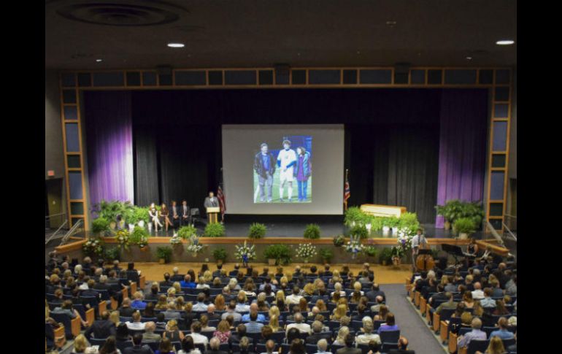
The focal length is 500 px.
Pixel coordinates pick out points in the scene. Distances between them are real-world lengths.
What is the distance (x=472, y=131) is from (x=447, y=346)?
1020cm

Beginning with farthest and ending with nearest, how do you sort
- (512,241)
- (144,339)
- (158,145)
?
(158,145), (512,241), (144,339)

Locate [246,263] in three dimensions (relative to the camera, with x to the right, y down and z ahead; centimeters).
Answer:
(-106, 265, 1529)

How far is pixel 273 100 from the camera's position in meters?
17.8

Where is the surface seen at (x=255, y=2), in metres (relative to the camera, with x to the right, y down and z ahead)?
(-0.38, -2.58, 7.42)

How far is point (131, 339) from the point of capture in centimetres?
768

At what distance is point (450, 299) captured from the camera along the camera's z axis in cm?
970

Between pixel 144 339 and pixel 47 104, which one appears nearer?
pixel 144 339

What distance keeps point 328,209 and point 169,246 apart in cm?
595

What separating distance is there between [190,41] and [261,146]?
7195mm

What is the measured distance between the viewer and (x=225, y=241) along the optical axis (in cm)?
1591

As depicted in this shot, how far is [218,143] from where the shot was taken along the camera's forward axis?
18.8 m

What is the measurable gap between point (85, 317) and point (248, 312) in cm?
333

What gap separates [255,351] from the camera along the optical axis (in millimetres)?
7621

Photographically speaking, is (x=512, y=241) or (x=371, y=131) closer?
(x=512, y=241)

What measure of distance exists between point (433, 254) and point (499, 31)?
7185 millimetres

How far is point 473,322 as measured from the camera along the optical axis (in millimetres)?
7734

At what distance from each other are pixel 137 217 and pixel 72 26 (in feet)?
29.7

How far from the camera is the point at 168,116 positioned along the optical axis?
18109 mm

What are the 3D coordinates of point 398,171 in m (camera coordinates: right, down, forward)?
(4.43, -0.22, 18.95)

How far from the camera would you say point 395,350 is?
6.82 metres

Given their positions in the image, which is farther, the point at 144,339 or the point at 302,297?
the point at 302,297

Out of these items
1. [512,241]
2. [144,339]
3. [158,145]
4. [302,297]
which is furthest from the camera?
[158,145]
